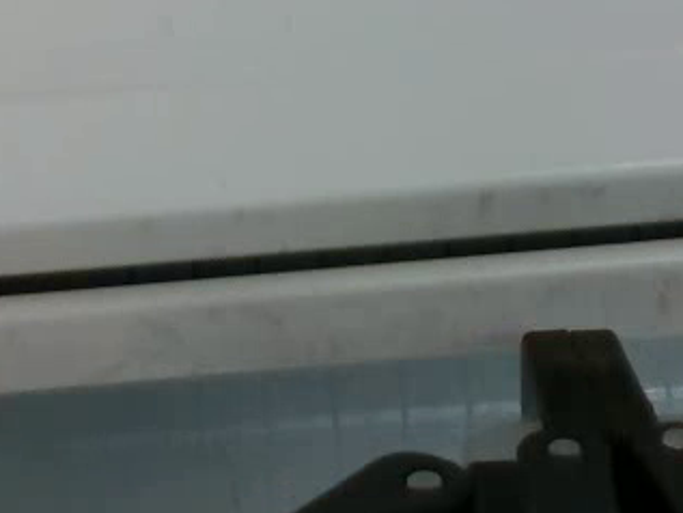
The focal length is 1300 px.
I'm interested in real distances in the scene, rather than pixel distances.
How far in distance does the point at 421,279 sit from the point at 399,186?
15mm

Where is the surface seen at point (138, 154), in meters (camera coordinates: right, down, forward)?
(-0.027, -0.014, 0.176)

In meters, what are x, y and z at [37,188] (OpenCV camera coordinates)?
(-0.040, -0.009, 0.175)

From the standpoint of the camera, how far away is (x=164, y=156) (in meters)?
0.176

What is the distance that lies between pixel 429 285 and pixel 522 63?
33 mm

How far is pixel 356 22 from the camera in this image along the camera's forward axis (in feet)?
0.607

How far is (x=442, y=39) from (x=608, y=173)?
3.1 centimetres

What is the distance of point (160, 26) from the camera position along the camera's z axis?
0.613ft

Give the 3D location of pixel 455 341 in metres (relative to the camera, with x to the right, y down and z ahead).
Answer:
(0.017, 0.013, 0.191)

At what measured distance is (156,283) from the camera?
7.28 inches

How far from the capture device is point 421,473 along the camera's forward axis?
145mm

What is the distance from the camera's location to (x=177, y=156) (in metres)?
0.176

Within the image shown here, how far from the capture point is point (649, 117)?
17.5cm

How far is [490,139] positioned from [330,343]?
39mm

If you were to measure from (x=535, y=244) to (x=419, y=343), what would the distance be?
0.075 ft

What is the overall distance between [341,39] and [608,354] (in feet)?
0.189

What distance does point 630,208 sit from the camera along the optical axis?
17.6 centimetres

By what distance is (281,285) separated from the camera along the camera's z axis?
0.597 feet
